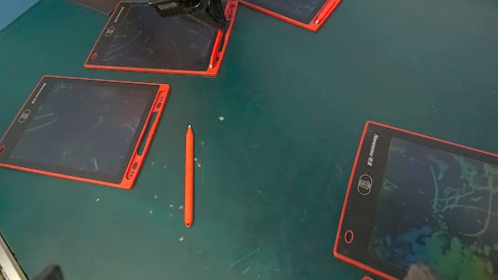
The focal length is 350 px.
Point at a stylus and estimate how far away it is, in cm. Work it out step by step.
Position in the image: (190, 137)
Opposite edges: (188, 227), (189, 124)
Size in the image = sqrt((189 - 188)**2 + (227 - 124)**2) = 103 px
Physical size ~ 11.6 cm
Distance from the camera = focal length * physical size / size in the image = 350 * 11.6 / 103 = 39.4 cm
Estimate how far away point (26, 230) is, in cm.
40.9
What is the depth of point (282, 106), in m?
0.440
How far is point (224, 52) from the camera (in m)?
0.512
